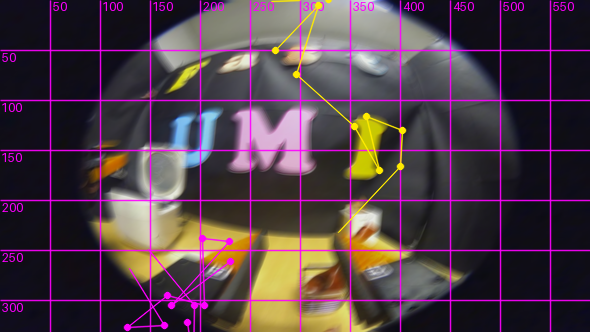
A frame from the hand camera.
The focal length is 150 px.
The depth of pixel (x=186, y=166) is 57.5 cm.
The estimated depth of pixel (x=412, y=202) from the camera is 55.2 cm.
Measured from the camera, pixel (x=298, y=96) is 59.4 cm away.
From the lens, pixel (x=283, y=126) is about 58.1 cm away.
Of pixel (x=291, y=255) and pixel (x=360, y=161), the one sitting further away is pixel (x=360, y=161).
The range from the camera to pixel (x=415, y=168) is 55.9 cm.
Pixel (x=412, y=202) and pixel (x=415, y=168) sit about 19.1 cm from each other.
